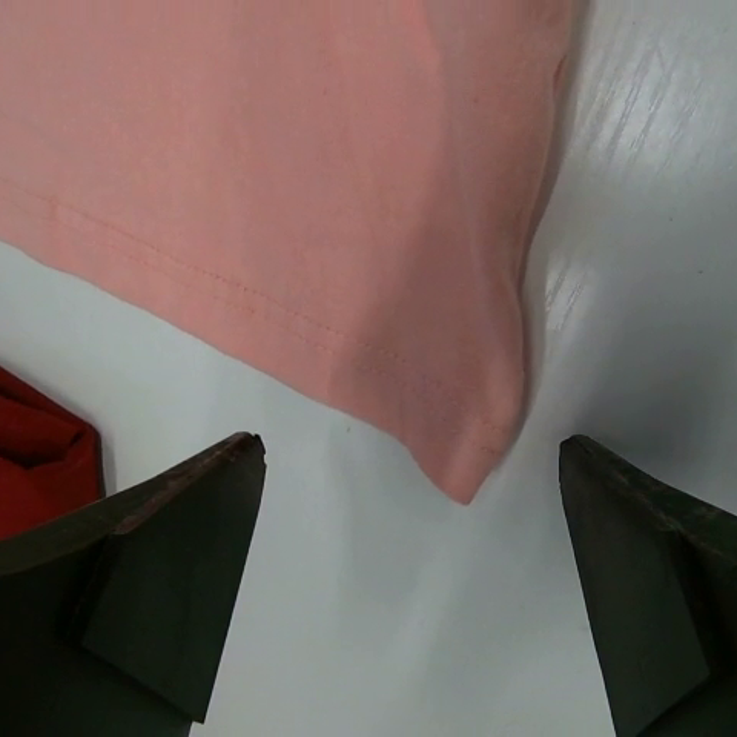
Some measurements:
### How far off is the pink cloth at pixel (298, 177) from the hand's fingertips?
7.1 centimetres

